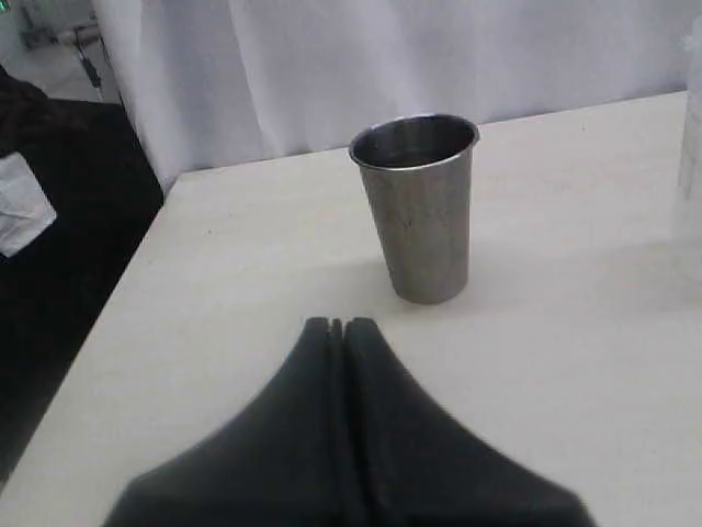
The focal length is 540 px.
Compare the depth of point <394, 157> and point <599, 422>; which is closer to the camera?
Point <599, 422>

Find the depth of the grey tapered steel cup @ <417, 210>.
0.355 meters

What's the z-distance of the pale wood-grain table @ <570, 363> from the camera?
0.337 meters

